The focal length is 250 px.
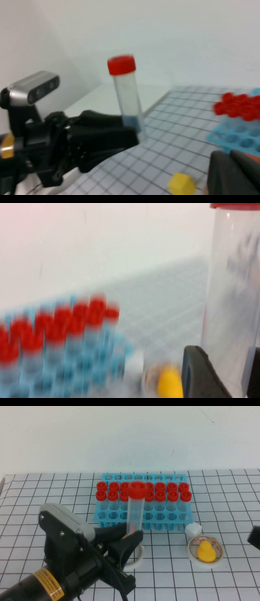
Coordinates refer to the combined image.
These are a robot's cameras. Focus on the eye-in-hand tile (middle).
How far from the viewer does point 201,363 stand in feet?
0.309

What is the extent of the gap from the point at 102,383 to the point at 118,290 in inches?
14.50

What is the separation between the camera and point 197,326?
2.071 ft

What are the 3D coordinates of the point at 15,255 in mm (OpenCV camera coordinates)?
(-237, -97, 512)

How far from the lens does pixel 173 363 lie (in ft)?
1.637

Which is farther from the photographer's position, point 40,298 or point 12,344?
point 40,298

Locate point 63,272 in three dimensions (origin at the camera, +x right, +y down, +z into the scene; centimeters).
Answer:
(-16.6, -7.6, 61.4)

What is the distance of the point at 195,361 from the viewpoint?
0.314ft

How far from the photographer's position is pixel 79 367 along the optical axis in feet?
1.259

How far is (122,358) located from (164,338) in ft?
0.589

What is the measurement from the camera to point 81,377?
0.368 meters

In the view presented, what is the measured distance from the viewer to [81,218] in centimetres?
57.5

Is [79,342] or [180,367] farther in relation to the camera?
[180,367]

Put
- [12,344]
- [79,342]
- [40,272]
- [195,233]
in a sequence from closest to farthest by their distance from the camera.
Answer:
[12,344], [79,342], [40,272], [195,233]

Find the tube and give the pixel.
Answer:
(232,296)

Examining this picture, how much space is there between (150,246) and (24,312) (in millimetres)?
431

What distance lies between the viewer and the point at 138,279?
83.8 centimetres

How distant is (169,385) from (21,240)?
399mm
